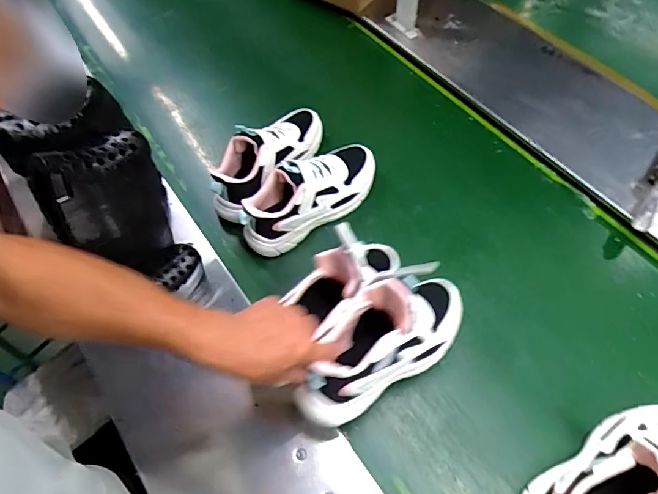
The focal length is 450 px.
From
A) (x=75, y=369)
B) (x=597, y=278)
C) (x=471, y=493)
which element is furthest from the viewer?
(x=75, y=369)

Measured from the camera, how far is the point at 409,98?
47.19 inches

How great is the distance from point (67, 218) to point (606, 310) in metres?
0.762

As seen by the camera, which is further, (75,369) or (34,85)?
(75,369)

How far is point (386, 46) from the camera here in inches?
41.24

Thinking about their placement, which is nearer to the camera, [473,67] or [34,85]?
[34,85]

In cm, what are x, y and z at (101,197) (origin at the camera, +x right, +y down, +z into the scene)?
(-28.0, -6.1, 55.0)

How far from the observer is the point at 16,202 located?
2.735 ft

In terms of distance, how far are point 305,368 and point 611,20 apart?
2.320 m

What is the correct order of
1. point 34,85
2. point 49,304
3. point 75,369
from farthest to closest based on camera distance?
1. point 75,369
2. point 34,85
3. point 49,304

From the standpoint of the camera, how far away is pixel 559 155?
0.863 m

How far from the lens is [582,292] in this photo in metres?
0.701

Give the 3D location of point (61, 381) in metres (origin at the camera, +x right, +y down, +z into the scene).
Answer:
(-0.747, 0.375, 1.248)

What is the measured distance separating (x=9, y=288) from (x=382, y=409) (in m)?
0.465

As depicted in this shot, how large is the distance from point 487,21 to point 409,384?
32.60 inches

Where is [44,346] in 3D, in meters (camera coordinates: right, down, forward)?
(-0.914, 0.320, 1.439)

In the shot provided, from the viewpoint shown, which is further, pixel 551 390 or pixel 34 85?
pixel 34 85

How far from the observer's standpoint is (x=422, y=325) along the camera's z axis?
576 mm

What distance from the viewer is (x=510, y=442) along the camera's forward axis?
598mm

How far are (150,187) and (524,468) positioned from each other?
645 mm

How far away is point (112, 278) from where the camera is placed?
1.323 ft

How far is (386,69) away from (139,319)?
0.956 m

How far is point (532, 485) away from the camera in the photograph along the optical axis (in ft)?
1.828
